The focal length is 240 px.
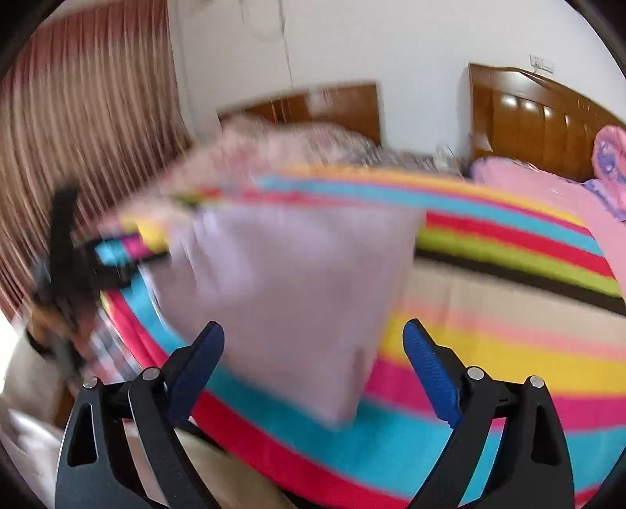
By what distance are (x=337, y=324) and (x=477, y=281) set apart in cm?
18.0

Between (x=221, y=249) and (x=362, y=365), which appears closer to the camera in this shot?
(x=362, y=365)

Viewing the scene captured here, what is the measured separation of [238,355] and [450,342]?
18.4cm

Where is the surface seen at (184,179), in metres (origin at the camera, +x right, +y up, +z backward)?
(-0.854, 0.520, -1.368)

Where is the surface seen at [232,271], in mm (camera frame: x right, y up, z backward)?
(-87, -13, -246)

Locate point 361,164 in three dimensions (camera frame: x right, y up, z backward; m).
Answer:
(0.252, 0.514, -1.234)

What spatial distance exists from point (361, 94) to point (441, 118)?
0.542m

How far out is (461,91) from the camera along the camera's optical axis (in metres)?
1.010

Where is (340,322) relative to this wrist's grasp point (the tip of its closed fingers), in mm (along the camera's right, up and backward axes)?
(19, -12, -55)

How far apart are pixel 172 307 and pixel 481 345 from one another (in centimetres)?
30.8

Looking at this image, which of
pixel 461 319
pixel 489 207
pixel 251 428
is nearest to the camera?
pixel 251 428

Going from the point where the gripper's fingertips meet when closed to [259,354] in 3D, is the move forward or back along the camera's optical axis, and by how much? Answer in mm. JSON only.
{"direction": "forward", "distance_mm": 40}

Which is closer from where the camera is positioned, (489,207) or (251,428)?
(251,428)

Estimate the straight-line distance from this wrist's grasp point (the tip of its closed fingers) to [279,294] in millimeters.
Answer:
90

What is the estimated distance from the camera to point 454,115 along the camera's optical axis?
113.8 centimetres

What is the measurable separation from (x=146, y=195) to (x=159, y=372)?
5.419 feet

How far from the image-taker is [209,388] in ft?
0.605

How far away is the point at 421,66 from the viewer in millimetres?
1029

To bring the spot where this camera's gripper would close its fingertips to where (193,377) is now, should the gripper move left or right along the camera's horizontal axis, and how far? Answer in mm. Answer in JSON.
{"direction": "left", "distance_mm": 46}

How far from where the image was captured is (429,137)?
51.72 inches

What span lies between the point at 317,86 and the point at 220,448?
188.4 centimetres

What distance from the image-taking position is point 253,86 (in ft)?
5.238

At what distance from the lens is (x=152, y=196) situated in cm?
124.0

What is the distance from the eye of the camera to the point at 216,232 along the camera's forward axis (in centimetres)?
29.9

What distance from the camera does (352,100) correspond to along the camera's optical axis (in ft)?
4.481

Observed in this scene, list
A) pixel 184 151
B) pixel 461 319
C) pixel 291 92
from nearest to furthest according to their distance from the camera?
pixel 461 319 → pixel 291 92 → pixel 184 151
